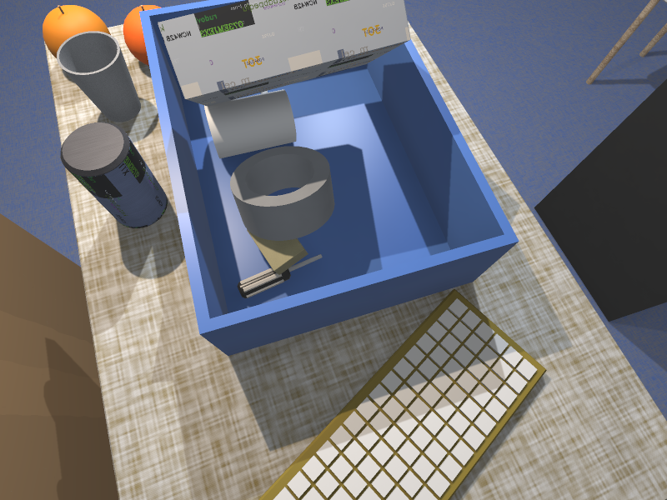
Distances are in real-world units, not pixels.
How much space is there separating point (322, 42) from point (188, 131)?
275mm

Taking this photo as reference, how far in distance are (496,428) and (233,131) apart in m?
0.44

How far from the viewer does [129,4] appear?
2.00 metres

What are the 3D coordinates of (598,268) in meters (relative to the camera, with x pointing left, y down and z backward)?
(-0.937, 0.066, -1.422)

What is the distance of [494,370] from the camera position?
432mm

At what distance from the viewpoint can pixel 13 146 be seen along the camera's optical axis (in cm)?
164.1

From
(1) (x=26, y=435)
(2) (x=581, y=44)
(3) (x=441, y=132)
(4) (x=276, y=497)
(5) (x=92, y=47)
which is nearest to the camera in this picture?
(4) (x=276, y=497)

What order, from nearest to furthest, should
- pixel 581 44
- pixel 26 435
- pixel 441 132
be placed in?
1. pixel 441 132
2. pixel 26 435
3. pixel 581 44

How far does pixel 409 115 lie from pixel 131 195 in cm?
34.5

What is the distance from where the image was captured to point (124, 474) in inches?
15.49

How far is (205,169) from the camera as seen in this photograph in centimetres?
53.2

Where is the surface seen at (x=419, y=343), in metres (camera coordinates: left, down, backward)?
(-0.094, 0.103, -0.440)

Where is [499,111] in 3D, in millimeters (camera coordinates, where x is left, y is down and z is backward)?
(-758, -633, -1831)

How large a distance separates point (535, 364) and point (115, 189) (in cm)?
48.5

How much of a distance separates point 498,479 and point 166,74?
1.909ft

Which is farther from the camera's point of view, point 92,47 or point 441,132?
point 92,47

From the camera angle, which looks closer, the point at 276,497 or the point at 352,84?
the point at 276,497

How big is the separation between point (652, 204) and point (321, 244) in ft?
3.79

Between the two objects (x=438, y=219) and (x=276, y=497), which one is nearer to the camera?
(x=276, y=497)

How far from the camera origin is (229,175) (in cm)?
53.0

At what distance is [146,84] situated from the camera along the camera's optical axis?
588 mm

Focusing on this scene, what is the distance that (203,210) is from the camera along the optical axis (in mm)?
481

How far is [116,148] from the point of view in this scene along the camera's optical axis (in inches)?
15.63
